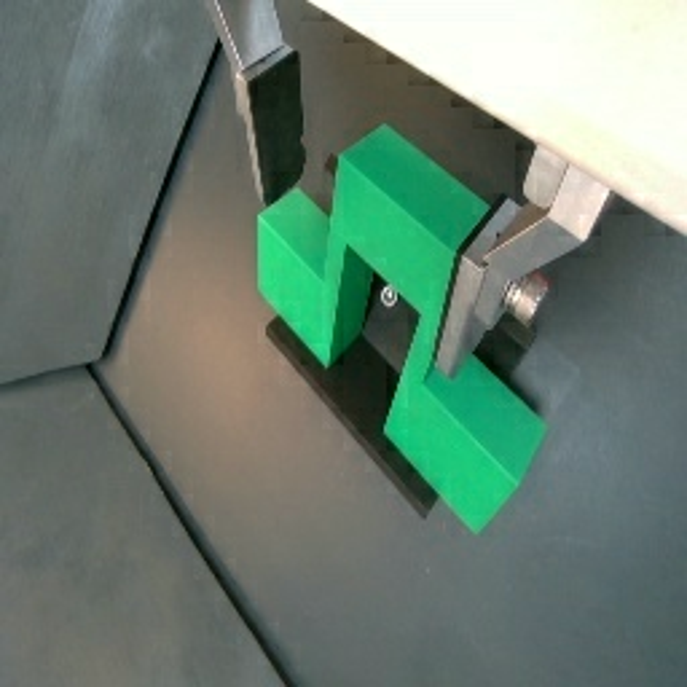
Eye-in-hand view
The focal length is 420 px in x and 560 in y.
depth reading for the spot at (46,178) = 31.0 cm
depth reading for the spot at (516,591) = 22.5 cm
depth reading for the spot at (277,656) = 29.2 cm
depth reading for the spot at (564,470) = 21.4 cm
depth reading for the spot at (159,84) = 30.4 cm
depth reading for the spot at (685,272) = 19.2 cm
